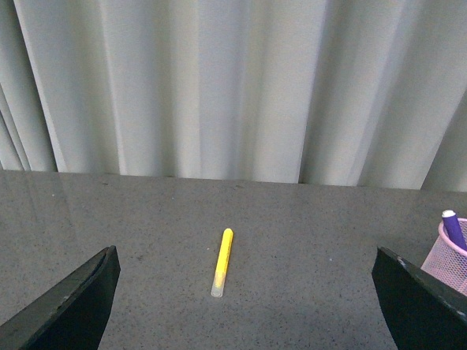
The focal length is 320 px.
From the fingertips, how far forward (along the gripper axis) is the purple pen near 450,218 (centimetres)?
26
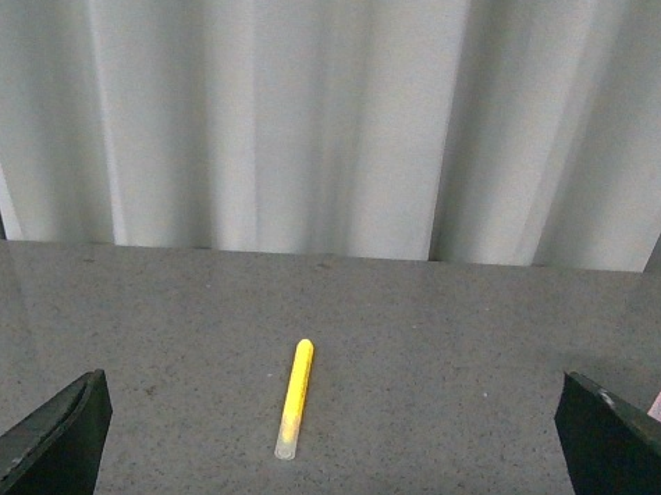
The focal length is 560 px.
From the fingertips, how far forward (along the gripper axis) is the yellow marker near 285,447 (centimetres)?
22
